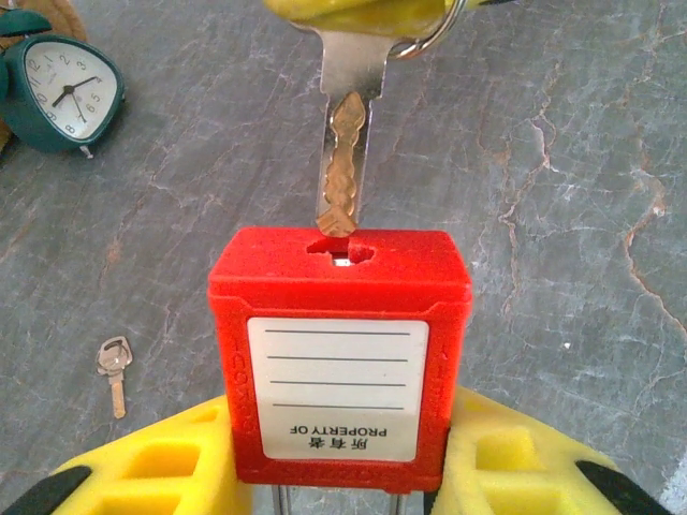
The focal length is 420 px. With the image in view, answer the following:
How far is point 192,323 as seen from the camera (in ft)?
0.90

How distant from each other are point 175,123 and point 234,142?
0.218ft

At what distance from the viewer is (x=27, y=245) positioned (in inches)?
13.34

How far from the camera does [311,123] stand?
0.32 meters

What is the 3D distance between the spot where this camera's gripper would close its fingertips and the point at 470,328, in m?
0.16

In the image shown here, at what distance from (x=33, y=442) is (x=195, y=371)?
0.376ft

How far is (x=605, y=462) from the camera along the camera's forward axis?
6.2 centimetres

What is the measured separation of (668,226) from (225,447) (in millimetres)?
264

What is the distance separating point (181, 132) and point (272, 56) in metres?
0.10

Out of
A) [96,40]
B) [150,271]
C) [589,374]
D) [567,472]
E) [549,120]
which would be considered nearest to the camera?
[567,472]

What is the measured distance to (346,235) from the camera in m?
0.08

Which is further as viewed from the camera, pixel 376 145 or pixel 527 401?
pixel 376 145

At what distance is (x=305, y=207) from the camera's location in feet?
0.96

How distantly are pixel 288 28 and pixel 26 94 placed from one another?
21.6 centimetres

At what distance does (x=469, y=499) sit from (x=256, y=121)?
0.33m

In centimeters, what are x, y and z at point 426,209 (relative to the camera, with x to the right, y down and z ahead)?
(5.7, -3.1, 27.1)

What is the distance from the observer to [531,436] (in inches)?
2.74

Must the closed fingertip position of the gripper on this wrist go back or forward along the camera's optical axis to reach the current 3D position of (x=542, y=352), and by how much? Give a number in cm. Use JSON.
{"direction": "forward", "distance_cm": 12.7}

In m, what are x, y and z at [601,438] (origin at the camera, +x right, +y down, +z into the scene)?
(0.125, 0.085, 0.199)

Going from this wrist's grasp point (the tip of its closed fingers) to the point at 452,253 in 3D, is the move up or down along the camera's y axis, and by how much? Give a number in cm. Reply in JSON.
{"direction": "up", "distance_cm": 3.5}

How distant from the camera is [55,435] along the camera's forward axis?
0.864 ft

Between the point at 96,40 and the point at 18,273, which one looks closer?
the point at 18,273

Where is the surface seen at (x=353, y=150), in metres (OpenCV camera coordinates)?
(0.003, -0.019, 0.073)

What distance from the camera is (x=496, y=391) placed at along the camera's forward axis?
218 millimetres

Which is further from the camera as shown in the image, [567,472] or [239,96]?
[239,96]

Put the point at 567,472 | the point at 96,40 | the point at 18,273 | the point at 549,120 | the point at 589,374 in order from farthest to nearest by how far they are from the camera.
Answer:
1. the point at 96,40
2. the point at 18,273
3. the point at 549,120
4. the point at 589,374
5. the point at 567,472

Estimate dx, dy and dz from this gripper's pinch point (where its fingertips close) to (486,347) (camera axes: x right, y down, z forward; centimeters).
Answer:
(7.9, 1.3, 13.4)
